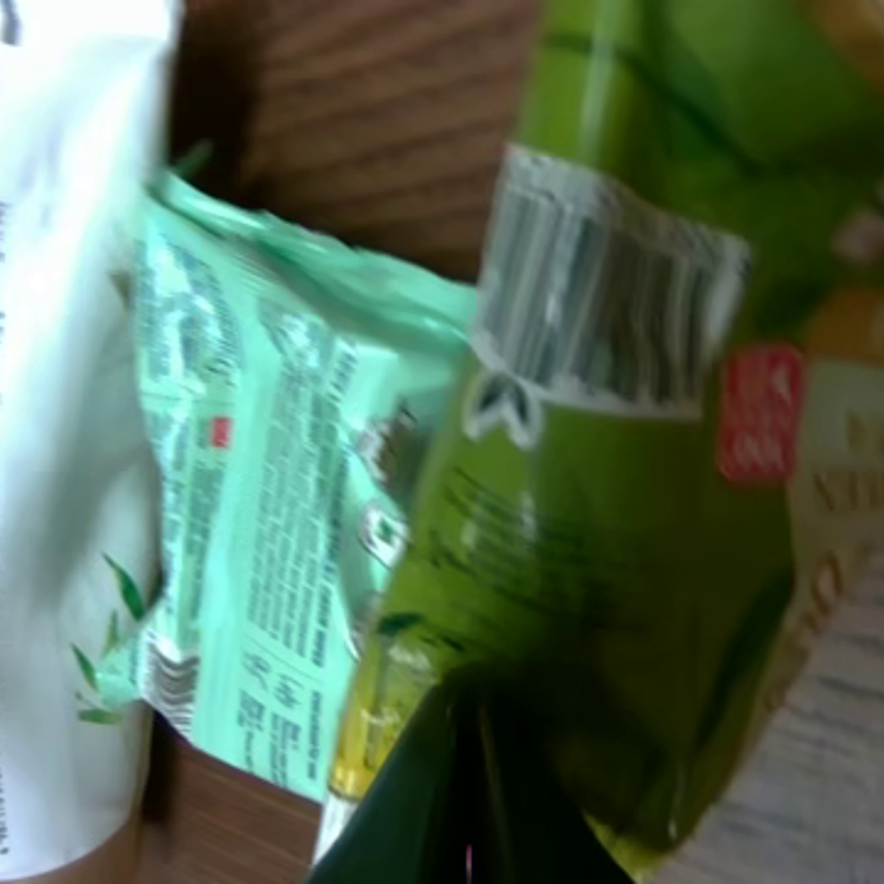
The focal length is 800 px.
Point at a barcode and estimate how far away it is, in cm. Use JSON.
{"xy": [610, 278], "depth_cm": 6.9}
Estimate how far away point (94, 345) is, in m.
0.146
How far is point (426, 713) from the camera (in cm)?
8.4
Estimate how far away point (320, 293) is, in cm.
11.7
